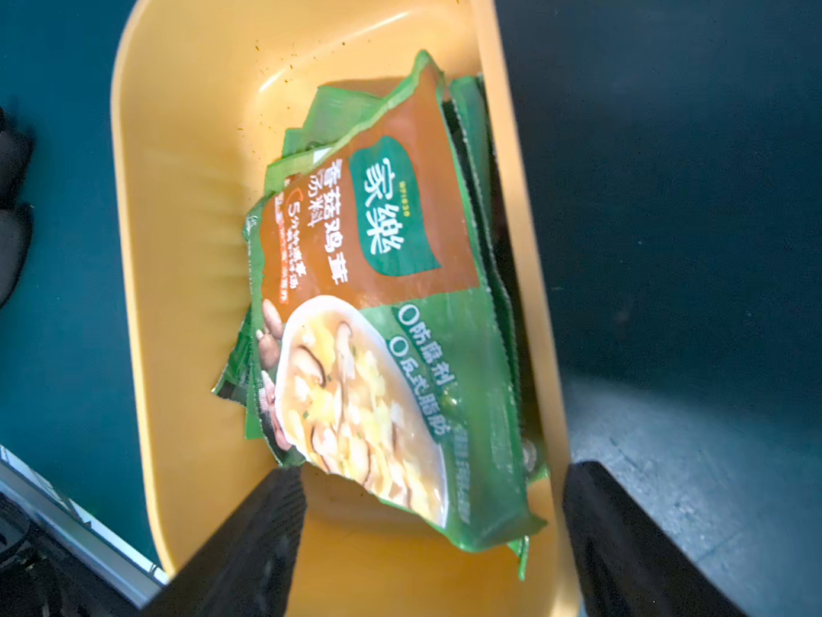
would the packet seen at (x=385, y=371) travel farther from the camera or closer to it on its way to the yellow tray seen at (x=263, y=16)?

farther

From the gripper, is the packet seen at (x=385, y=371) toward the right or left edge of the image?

left

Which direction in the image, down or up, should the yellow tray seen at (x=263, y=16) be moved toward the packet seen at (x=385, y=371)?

down

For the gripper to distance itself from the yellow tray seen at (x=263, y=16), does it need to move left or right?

right

